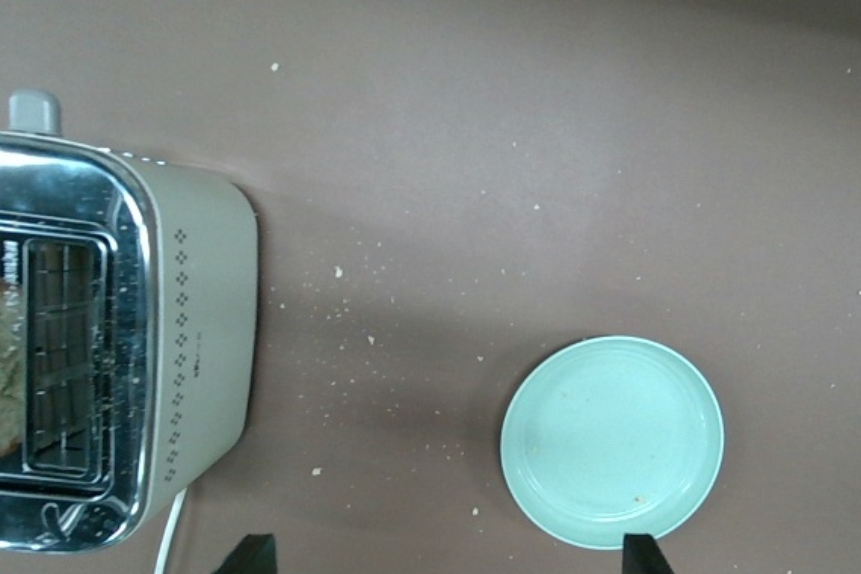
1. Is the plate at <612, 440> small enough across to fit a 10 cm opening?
no
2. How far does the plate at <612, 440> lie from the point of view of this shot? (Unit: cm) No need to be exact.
54 cm
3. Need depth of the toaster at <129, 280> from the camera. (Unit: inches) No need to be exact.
13 in
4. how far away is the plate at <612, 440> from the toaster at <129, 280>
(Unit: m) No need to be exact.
0.40 m
